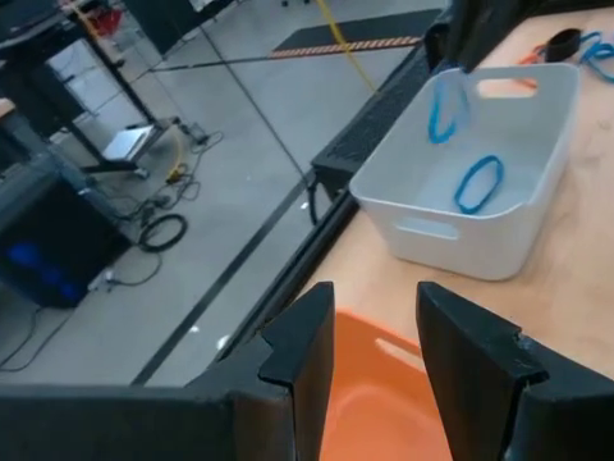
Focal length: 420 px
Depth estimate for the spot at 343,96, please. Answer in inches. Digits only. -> 101.3
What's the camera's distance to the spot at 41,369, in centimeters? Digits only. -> 194.6
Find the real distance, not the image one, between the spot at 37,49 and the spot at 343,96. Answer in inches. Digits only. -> 71.6
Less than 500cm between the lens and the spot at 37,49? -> yes
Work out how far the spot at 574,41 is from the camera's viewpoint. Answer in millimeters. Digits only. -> 460
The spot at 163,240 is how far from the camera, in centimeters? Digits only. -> 228.4
